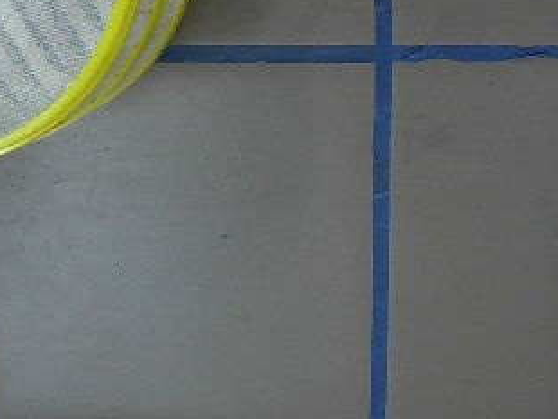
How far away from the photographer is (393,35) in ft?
1.533

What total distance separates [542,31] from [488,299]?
164 millimetres

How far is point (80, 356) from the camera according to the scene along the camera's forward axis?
1.759 feet

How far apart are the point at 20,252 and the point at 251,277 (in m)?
0.138

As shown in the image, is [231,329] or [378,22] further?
[231,329]

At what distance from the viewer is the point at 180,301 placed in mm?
521

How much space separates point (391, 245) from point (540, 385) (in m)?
0.131

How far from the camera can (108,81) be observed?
397 mm

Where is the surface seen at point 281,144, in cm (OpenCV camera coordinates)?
(0.2, -3.8, 49.0)

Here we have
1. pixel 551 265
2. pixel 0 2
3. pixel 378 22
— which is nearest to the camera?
pixel 0 2

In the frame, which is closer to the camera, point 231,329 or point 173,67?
point 173,67

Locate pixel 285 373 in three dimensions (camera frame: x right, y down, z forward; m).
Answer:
(0.004, 0.101, 0.529)

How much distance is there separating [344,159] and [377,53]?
0.213ft

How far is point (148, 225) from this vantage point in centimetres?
51.0

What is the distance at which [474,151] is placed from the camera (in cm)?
48.2

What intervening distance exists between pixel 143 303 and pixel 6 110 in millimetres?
163

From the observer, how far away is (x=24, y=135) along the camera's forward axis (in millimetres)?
379

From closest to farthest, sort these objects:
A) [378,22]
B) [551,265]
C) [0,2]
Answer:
1. [0,2]
2. [378,22]
3. [551,265]

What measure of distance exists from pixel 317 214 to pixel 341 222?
1.5 cm

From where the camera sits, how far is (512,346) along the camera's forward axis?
1.682 ft

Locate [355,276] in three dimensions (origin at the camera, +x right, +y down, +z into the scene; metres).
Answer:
(0.046, 0.040, 0.508)

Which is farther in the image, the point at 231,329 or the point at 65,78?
the point at 231,329

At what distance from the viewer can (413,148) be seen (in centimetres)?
48.4
